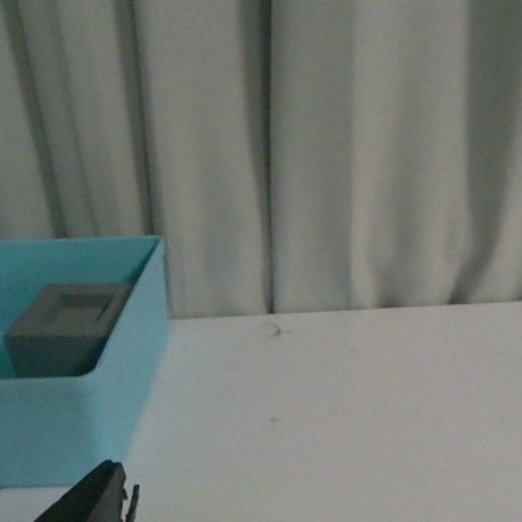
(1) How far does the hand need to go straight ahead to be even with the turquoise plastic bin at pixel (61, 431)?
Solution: roughly 25.2 centimetres
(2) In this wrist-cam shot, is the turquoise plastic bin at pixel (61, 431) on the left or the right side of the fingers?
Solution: left
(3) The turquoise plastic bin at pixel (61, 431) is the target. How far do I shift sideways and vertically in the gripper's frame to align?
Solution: left 17.1 centimetres; down 20.4 centimetres
